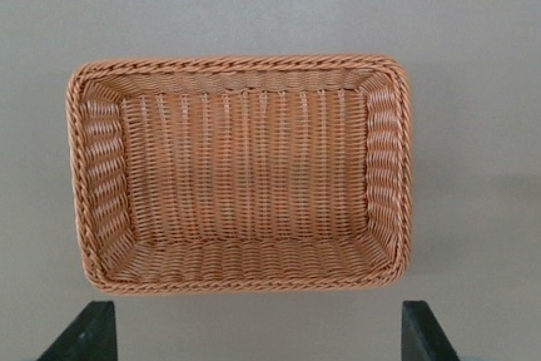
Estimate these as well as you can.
the brown basket maximum length (metres): 0.337
width across the brown basket (metres): 0.239
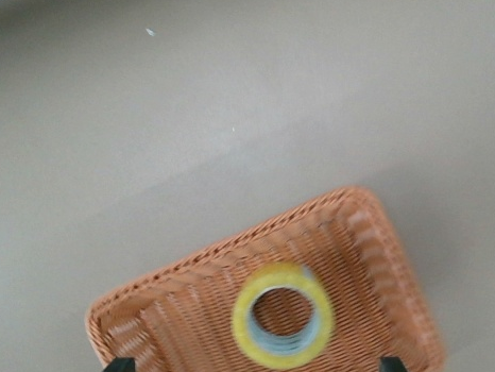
width across the tape (metres): 0.112
